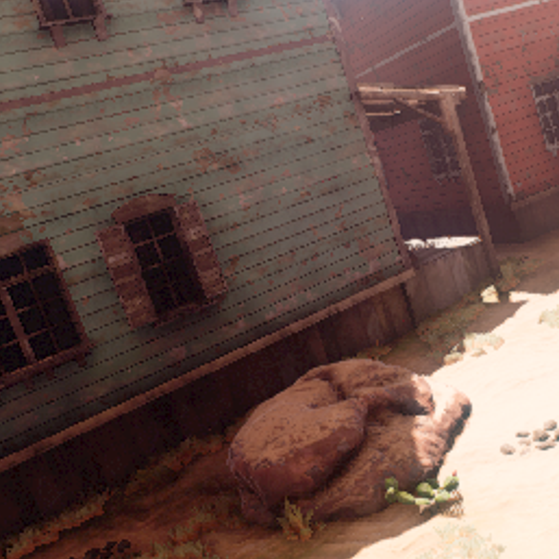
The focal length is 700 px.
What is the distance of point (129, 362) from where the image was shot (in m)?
9.57

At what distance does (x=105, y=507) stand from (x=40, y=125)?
4882 millimetres

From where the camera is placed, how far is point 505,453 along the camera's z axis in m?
6.66

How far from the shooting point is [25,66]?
29.6ft

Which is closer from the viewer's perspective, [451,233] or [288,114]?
[288,114]

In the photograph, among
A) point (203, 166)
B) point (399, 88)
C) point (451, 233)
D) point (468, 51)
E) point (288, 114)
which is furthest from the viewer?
point (451, 233)

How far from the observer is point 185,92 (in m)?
9.99

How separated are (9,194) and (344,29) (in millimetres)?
12643

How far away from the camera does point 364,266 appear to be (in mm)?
11347

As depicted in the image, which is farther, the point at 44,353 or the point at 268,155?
the point at 44,353

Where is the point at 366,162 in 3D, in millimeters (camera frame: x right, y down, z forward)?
(1488, -1951, 11385)

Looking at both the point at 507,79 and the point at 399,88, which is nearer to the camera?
the point at 399,88

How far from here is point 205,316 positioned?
10062 mm

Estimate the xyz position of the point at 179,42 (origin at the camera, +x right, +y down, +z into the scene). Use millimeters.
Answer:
(-1345, -3340, 9964)

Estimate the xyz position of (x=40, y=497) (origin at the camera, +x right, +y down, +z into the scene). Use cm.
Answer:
(-295, 273, 915)

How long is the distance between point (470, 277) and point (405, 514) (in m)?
7.15

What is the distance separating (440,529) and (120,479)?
5.55 meters

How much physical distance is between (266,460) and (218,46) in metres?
6.27

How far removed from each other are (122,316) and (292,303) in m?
2.57

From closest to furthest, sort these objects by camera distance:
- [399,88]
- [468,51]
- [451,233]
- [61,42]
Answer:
[61,42]
[399,88]
[468,51]
[451,233]

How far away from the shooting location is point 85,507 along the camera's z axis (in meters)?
8.92

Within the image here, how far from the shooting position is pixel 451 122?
12060mm

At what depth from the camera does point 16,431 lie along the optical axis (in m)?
8.93
